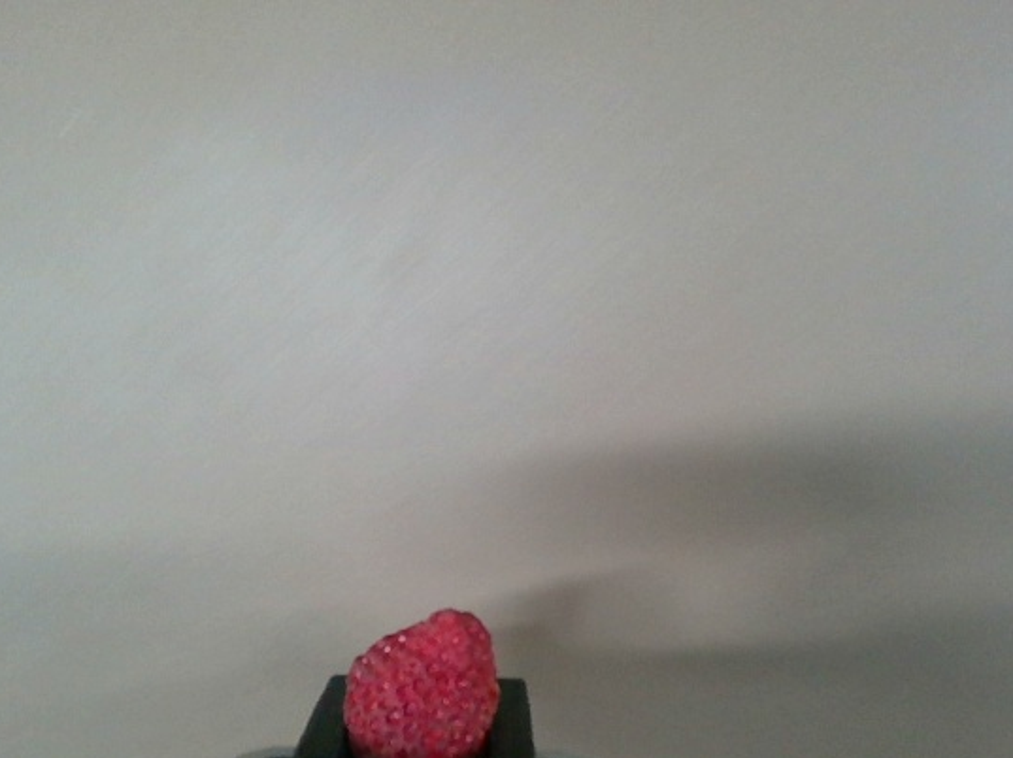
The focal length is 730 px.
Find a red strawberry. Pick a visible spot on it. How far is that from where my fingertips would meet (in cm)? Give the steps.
Where the fingertips would meet: pixel (430, 721), depth ~ 16.4 cm
Red strawberry: pixel (421, 702), depth ~ 12.7 cm
Ahead = object depth - fingertip depth = 12.7 - 16.4 = -3.7 cm
Right of the fingertips ~ 0.1 cm
Down from the fingertips ~ -1.7 cm
Distance = sqrt(ahead**2 + right**2 + down**2) = sqrt((-3.7)**2 + 0.1**2 + (-1.7)**2) = 4.1 cm
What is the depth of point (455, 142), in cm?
19.3
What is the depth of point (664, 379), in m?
0.193
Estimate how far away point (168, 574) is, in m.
0.220
